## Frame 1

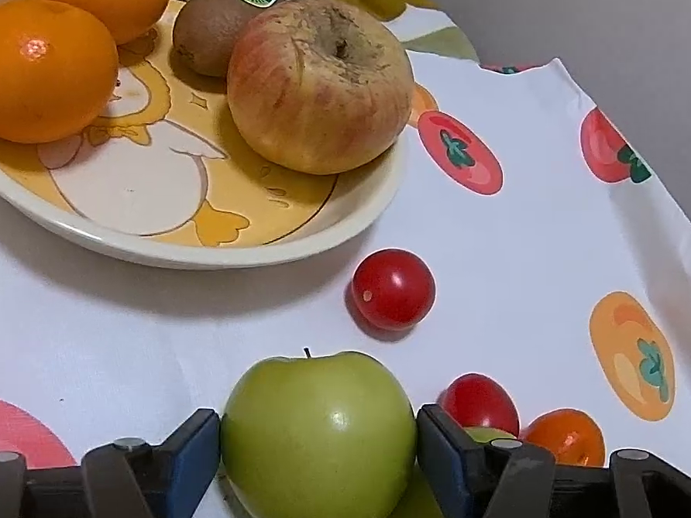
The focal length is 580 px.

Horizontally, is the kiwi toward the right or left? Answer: left
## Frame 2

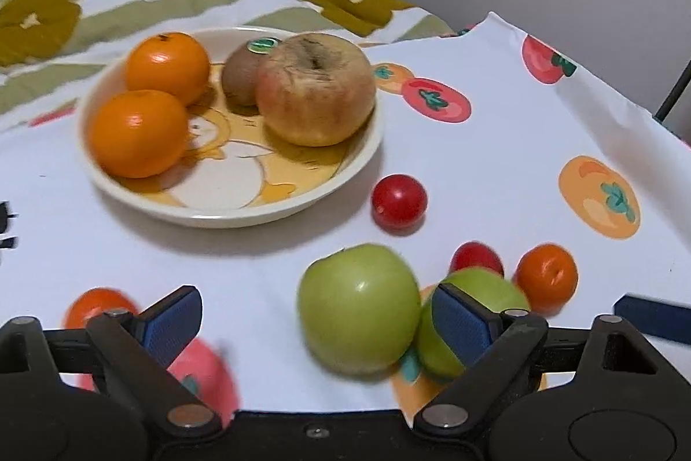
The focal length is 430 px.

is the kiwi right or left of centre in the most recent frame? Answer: left
